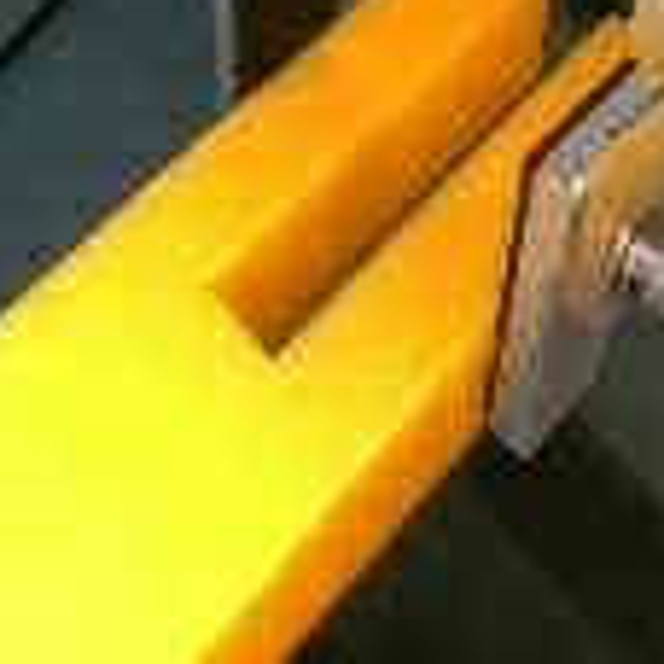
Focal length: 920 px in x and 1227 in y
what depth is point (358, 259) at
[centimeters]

Roughly 16.3cm

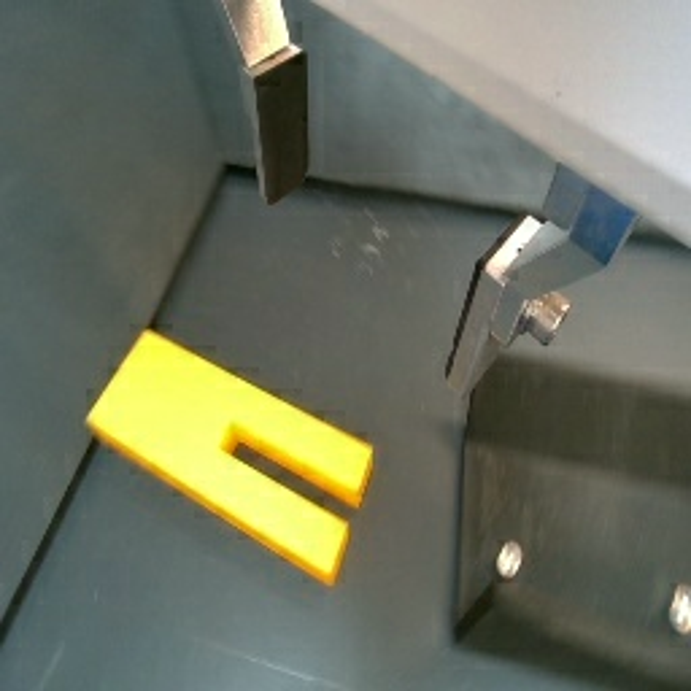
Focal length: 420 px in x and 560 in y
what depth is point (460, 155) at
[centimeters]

Roughly 31.1cm

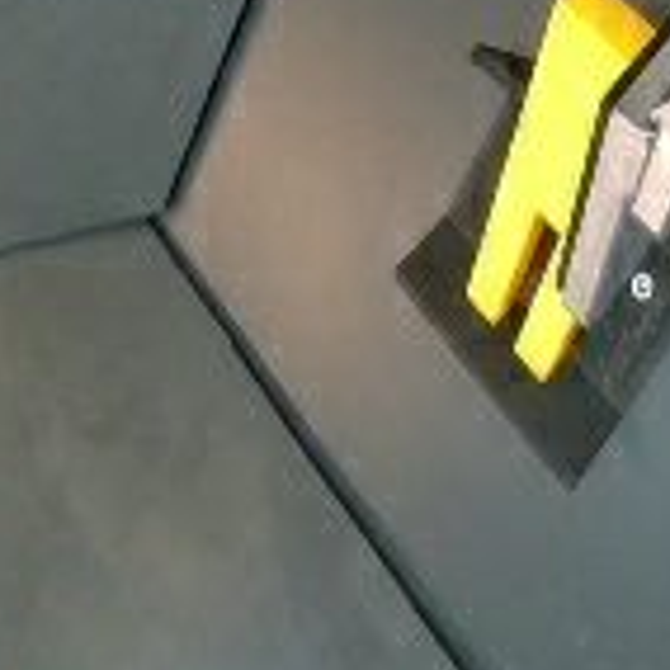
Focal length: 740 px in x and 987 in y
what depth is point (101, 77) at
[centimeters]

Roughly 46.9cm

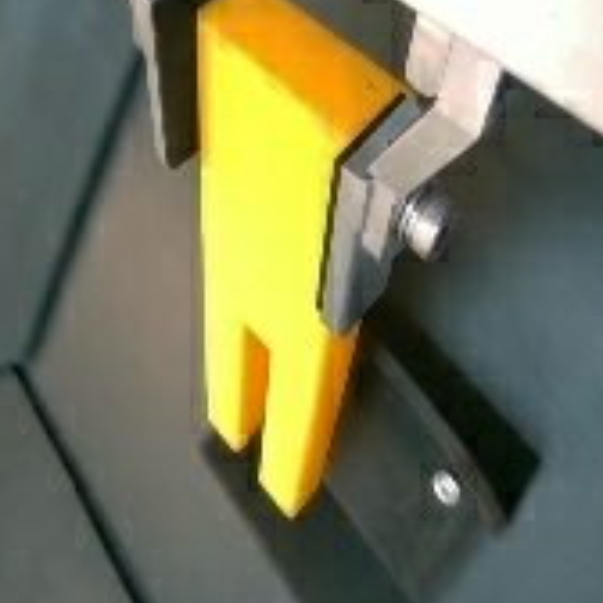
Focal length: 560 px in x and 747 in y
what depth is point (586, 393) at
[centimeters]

Roughly 24.0cm

